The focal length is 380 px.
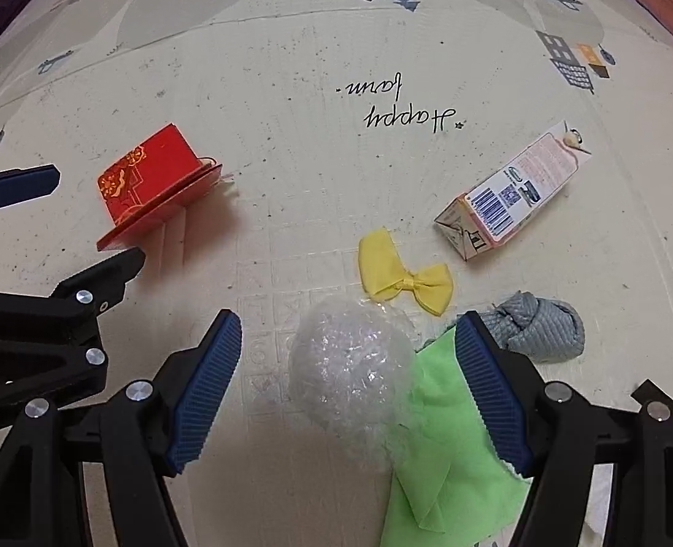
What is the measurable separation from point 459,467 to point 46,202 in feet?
1.330

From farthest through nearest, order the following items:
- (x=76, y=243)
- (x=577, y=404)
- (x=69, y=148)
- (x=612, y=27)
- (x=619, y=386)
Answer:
(x=612, y=27) → (x=69, y=148) → (x=76, y=243) → (x=619, y=386) → (x=577, y=404)

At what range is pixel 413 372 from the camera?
0.189 meters

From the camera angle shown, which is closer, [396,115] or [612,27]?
[396,115]

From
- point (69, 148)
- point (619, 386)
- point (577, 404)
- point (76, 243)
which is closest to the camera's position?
point (577, 404)

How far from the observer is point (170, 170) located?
27.1 centimetres

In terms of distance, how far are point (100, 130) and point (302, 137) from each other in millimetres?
217

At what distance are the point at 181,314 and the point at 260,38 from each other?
0.951ft

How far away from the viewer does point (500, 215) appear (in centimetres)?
20.3

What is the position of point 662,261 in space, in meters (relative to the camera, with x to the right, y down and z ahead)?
(0.272, 0.002, 0.231)

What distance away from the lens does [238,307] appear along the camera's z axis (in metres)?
0.241

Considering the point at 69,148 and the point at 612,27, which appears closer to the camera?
the point at 69,148

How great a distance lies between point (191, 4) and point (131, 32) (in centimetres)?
9.4

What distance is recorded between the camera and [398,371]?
180 mm

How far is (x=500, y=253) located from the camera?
0.246m

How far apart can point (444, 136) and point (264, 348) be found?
21.3 centimetres

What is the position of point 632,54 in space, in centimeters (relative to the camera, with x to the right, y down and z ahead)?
(41.0, -28.2, 33.2)

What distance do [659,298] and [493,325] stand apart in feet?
0.541

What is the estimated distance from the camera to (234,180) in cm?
27.7

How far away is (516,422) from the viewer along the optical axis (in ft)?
0.255

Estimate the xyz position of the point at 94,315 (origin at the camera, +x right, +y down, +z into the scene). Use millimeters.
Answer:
(-91, 19, 122)

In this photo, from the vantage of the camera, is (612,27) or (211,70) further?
(612,27)

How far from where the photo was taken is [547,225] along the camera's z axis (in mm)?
250
